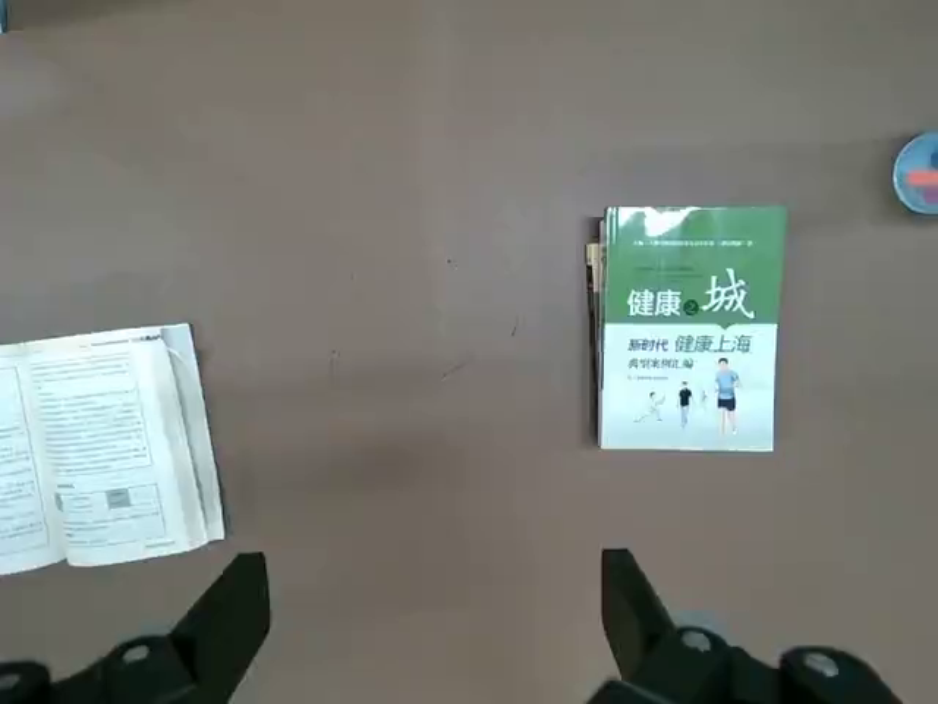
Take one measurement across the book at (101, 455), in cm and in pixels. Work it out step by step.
True size ≈ 24.0 cm
Edge pixels: (88, 335), (113, 562)
Size in the image = √((113 - 88)² + (562 - 335)²) = 228 px
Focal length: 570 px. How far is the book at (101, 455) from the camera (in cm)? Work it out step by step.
Depth = focal length × true size / size in the image = 570 × 24.0 / 228 = 60.0 cm
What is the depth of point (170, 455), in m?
0.578
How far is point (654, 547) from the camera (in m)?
0.622
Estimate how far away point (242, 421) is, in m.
0.613
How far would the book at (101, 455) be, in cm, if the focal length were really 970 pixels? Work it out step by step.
Depth = focal length × true size / size in the image = 970 × 24.0 / 228 = 102.1 cm
